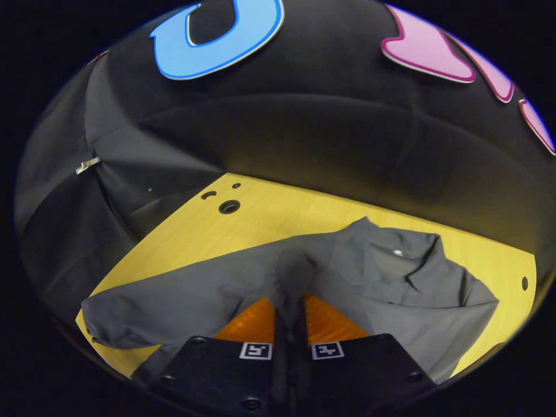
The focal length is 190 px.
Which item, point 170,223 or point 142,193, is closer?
point 170,223

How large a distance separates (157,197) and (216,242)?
46.1cm

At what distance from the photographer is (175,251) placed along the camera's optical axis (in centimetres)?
36.1

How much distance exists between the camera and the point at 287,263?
0.28m

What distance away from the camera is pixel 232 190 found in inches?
20.46

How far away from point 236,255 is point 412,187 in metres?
0.35

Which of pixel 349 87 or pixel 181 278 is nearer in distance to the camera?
pixel 349 87

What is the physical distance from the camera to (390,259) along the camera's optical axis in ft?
0.86

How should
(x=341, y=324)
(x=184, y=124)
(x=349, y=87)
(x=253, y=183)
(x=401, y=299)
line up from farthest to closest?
(x=253, y=183), (x=184, y=124), (x=401, y=299), (x=349, y=87), (x=341, y=324)

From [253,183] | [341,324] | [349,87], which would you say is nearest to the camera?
[341,324]

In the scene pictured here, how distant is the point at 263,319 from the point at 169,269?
32.7cm

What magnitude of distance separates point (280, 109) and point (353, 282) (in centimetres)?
33.4

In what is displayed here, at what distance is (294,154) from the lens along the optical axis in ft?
1.19

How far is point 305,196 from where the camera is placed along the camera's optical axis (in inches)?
17.74

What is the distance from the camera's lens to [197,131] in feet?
1.33

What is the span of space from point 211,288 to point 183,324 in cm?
8.7

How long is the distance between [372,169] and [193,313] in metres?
0.40

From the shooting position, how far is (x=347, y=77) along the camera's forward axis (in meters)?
0.17

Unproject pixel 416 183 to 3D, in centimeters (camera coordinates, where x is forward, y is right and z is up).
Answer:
(26.6, 24.8, 5.4)

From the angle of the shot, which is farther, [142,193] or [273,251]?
[142,193]

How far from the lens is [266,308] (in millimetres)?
109

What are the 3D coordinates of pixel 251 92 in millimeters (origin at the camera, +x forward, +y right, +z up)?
(251, -47, 219)

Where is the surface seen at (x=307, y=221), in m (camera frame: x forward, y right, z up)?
(0.385, 0.062, -0.031)
